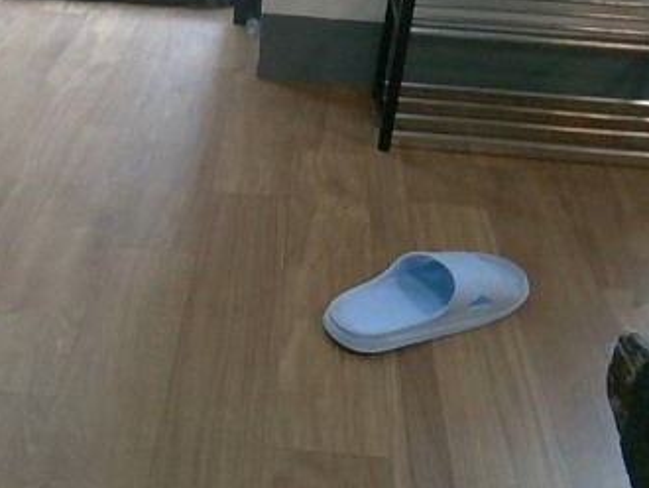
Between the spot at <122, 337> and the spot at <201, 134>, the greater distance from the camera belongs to the spot at <201, 134>.
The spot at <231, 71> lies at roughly 137.6 cm from the camera.
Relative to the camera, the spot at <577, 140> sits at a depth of 125.5 cm.
